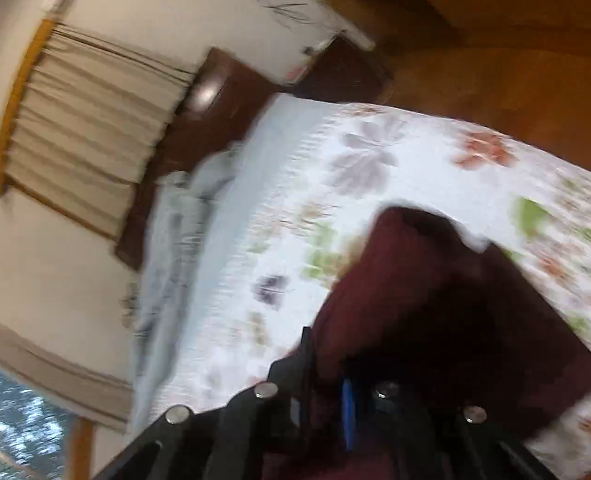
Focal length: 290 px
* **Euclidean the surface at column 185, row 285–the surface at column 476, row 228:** 1.32 meters
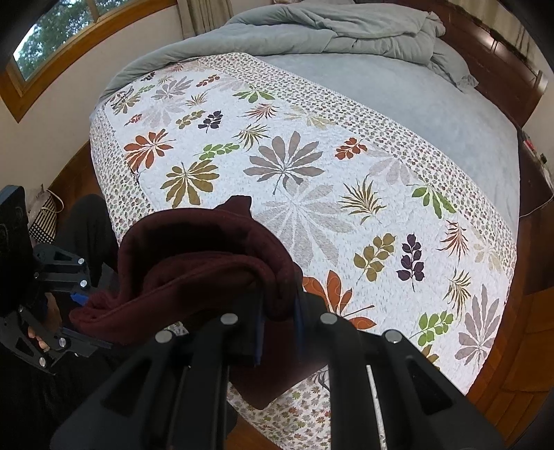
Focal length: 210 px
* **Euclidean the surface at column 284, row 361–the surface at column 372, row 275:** 0.20 meters
